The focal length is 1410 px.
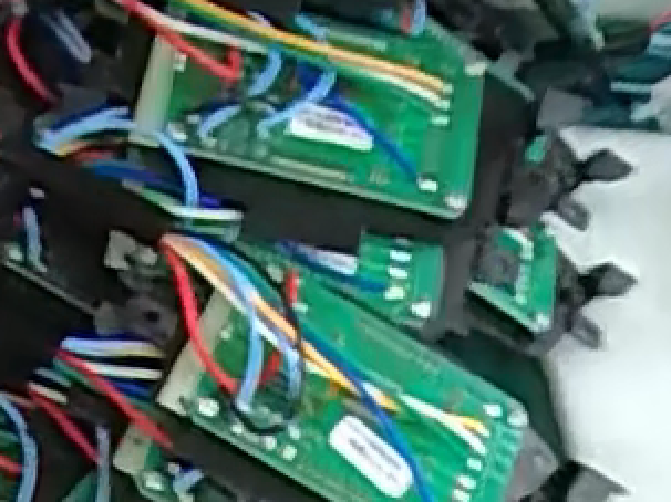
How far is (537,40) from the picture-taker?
1.673 feet

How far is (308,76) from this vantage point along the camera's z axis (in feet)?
1.138

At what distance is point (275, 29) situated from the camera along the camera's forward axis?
347 millimetres

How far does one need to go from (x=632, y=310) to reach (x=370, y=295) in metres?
0.103

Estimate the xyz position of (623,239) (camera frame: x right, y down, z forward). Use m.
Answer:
(0.087, -0.003, 0.434)

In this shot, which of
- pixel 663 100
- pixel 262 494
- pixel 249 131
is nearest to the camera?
pixel 262 494

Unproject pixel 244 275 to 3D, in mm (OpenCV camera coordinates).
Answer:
(-20, 5, 317)

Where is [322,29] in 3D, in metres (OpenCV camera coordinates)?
(-0.003, -0.056, 0.359)

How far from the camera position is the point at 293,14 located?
0.352 m

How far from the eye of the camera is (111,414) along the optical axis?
12.65 inches

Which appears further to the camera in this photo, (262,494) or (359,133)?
(359,133)

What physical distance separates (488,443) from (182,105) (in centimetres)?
10.9

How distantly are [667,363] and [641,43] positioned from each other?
181 mm

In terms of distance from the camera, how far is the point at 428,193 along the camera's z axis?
0.344 m

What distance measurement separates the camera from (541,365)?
0.390 meters

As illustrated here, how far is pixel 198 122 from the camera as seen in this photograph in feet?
1.102

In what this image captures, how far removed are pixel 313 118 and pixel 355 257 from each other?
1.39 inches

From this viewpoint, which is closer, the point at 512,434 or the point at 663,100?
the point at 512,434

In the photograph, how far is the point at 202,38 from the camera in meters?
0.343

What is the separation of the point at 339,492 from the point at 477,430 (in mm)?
41

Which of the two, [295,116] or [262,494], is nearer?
[262,494]

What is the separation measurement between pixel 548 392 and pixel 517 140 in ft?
0.245

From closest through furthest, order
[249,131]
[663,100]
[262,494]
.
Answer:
[262,494] < [249,131] < [663,100]
